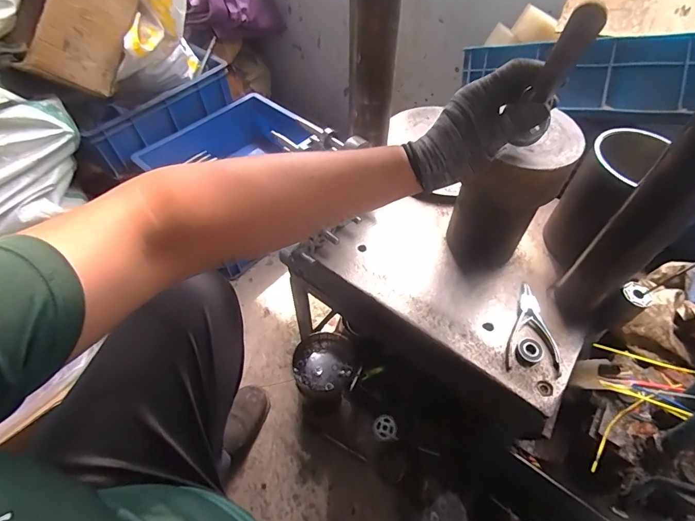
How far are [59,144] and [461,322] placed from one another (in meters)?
0.886

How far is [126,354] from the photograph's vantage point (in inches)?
20.12

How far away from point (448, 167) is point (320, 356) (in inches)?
22.90

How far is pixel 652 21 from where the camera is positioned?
569 mm

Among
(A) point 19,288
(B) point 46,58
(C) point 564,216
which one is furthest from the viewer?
(B) point 46,58

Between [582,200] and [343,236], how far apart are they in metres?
0.365

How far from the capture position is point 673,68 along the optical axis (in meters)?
0.537

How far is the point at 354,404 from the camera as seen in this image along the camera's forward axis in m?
0.919

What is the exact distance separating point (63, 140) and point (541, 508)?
3.906 ft

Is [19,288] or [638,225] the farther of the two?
[638,225]

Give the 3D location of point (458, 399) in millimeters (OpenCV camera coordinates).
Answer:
(253, 312, 886)

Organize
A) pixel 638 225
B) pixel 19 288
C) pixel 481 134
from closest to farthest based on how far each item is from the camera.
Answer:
pixel 19 288
pixel 481 134
pixel 638 225

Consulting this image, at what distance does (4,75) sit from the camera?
2.714 feet

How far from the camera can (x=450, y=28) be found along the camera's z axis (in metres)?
0.998

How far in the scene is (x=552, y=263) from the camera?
618 mm

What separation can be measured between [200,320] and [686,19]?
0.839 meters

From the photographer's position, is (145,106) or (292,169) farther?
(145,106)

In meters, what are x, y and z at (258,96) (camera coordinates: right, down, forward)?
(-0.253, -0.473, 1.130)

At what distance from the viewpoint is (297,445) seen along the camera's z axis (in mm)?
874

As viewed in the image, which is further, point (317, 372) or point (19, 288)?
point (317, 372)

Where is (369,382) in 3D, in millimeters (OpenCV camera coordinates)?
(56, 287, 945)

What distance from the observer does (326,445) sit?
34.05 inches

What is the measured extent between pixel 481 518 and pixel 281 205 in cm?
76.2
